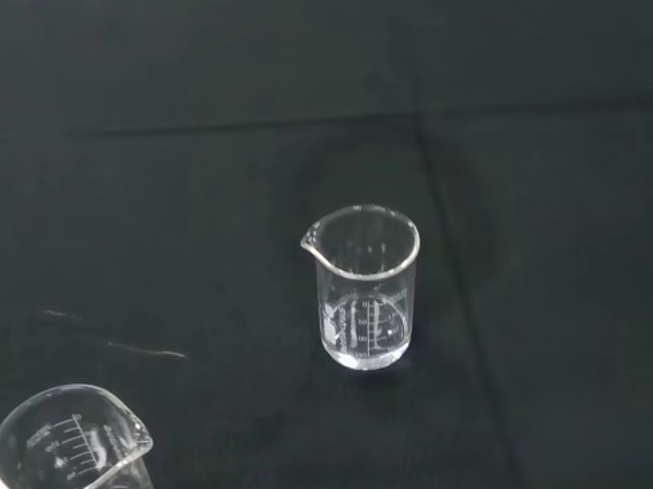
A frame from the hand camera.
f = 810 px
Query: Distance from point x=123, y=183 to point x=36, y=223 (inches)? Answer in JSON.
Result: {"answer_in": 3.0}
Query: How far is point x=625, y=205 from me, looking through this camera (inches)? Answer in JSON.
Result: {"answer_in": 26.0}
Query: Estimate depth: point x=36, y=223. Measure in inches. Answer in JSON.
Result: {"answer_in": 26.3}
